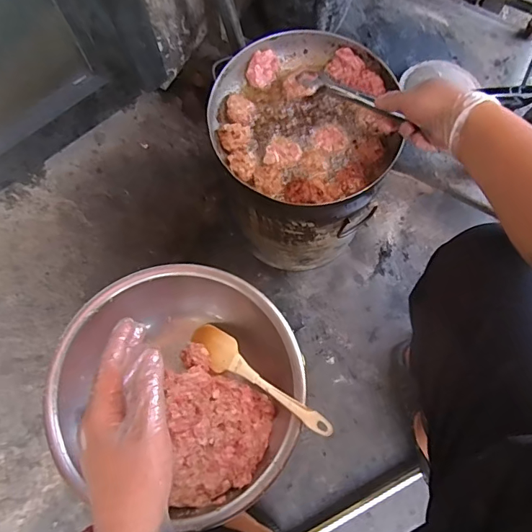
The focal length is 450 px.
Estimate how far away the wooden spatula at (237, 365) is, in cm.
56.3
